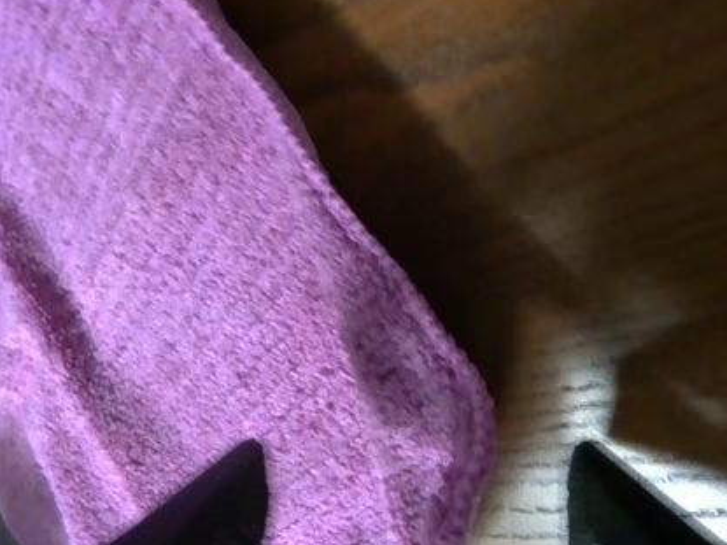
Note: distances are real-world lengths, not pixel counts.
Question: What distance is there between point (696,81) and point (303,41)?
Answer: 7.7 cm

Question: Can you see whether point (190,419) or point (582,477) is farther from the camera?
Answer: point (190,419)

Question: camera distance: point (23,21) less than point (303,41)?
Answer: no

Question: Of point (696,81) and point (235,149), which is a longer way from the camera?
Answer: point (235,149)

Question: Quick check: how far is point (190,419) from point (235,149)?
Answer: 8.4 cm

Question: Give the 3D distance separating point (23,21) and point (582,477).
Answer: 19.6 cm

Question: camera to point (540,18) distance pls
Answer: 9.1 cm

